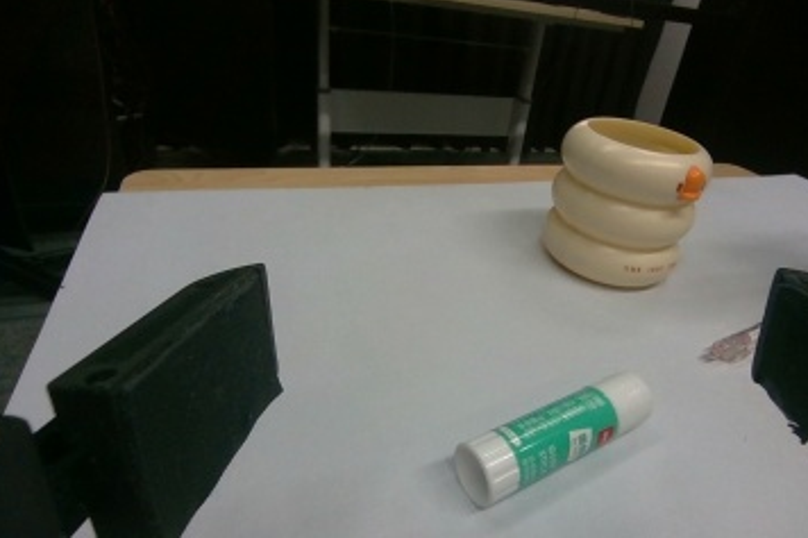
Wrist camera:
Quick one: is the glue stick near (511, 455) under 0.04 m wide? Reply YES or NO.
YES
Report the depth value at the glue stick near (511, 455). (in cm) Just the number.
19
